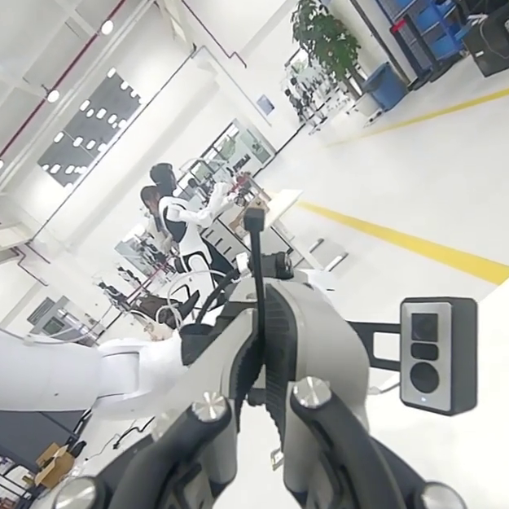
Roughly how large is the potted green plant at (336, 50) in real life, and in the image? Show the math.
True size: about 117.8 cm
Edge pixels: (293, 10), (361, 74)
Apparent size = sqrt((361 - 293)^2 + (74 - 10)^2) = 93 px
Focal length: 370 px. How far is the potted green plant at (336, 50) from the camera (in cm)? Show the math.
Depth = focal length * true size / apparent size = 370 * 117.8 / 93 = 468.7 cm
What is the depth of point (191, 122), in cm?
651.3
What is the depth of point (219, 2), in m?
5.95
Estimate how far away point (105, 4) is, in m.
5.90
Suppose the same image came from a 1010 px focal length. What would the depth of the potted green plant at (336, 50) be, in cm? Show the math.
Depth = focal length * true size / apparent size = 1010 * 117.8 / 93 = 1279.3 cm
